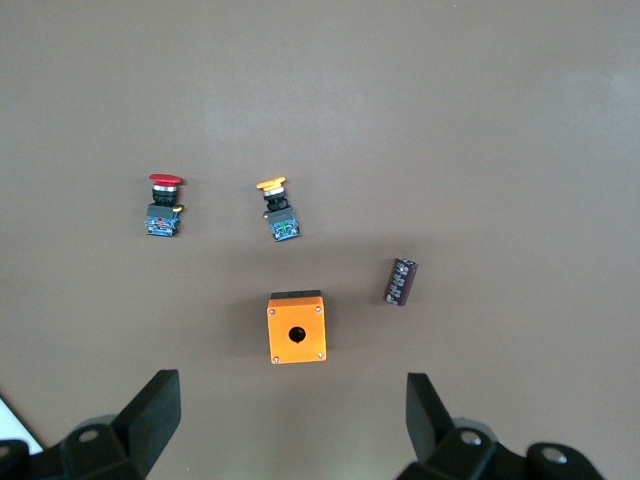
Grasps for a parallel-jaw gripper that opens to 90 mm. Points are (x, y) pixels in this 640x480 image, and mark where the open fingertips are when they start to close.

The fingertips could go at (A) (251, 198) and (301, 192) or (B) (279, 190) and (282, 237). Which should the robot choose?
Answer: A

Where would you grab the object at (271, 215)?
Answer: [[257, 214], [299, 203]]

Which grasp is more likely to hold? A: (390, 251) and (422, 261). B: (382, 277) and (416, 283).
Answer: B

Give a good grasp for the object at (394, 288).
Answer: [[383, 276], [415, 284]]

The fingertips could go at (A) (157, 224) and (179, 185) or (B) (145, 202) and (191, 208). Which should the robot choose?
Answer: B

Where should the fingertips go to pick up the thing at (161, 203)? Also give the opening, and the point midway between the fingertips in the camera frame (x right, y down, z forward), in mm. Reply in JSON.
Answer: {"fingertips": [[145, 202], [191, 208]], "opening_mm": 61, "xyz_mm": [-205, -49, 514]}

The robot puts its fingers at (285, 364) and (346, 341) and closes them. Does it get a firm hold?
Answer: No

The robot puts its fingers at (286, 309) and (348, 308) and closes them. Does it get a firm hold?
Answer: No

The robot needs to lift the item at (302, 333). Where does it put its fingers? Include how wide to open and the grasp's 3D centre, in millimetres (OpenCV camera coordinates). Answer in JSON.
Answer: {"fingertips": [[264, 327], [330, 322]], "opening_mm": 90, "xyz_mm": [-35, 114, 528]}

